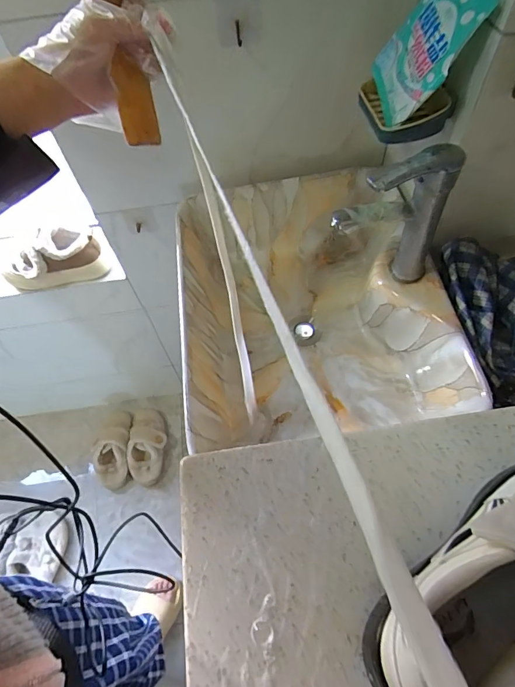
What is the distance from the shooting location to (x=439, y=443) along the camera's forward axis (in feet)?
1.22

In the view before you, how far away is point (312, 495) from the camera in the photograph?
357 mm

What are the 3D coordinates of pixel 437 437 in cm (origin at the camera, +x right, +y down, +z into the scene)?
(16.5, 8.6, 37.4)

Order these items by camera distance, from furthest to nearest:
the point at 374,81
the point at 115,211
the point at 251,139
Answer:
the point at 115,211 > the point at 251,139 > the point at 374,81

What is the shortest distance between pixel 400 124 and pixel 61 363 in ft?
3.49

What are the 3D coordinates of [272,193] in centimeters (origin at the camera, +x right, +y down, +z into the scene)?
(2.6, -26.3, 71.6)

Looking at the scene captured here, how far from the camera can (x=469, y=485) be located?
1.154ft

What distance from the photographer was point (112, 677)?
23.71 inches

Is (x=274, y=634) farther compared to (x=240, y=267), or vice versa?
(x=240, y=267)

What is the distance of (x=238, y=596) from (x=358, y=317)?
1.499 feet

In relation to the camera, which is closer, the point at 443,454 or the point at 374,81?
the point at 443,454

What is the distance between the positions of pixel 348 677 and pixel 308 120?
0.71 metres

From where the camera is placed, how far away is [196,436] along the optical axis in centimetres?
49.8

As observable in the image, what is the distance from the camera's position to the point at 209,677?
297mm

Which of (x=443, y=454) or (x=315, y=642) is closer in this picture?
(x=315, y=642)

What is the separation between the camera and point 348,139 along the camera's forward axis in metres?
0.68

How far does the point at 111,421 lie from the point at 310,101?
109.7 centimetres

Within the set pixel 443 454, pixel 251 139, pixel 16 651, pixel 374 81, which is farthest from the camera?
pixel 251 139

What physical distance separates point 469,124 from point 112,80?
41.3 centimetres

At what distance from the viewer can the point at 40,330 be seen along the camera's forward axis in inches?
41.72

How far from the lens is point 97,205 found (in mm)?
745

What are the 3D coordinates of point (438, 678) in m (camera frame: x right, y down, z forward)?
(0.056, 0.103, 0.126)

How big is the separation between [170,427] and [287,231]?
857 mm
